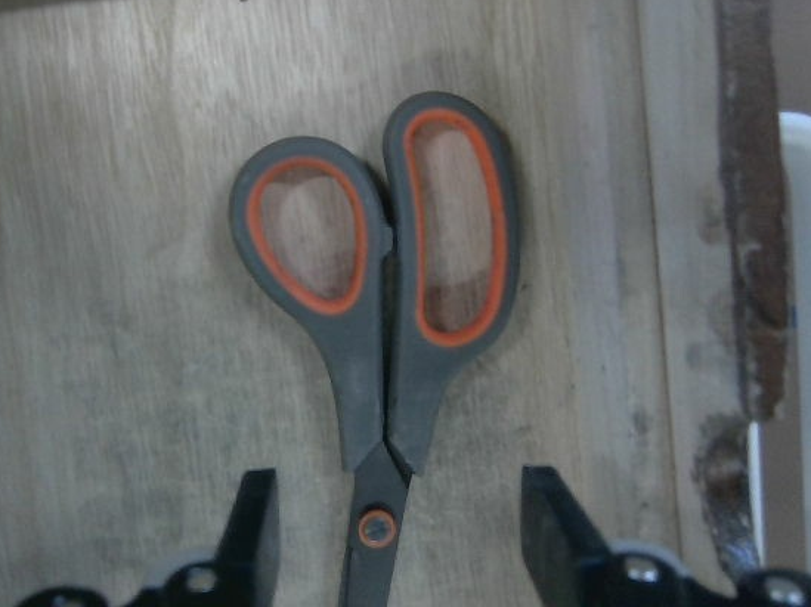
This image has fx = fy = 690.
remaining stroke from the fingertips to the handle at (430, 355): 28 mm.
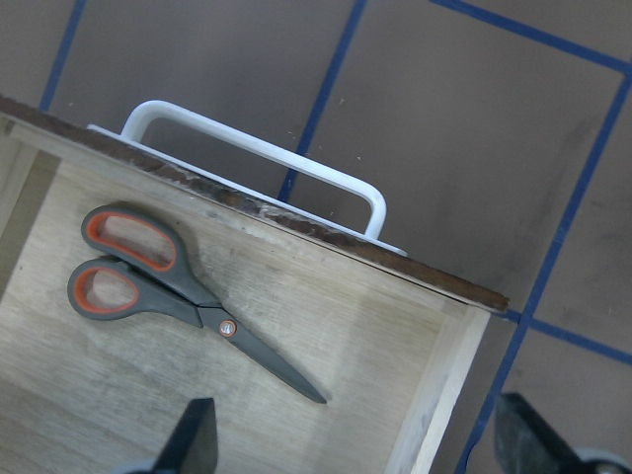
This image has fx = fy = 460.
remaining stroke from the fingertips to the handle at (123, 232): 154 mm.
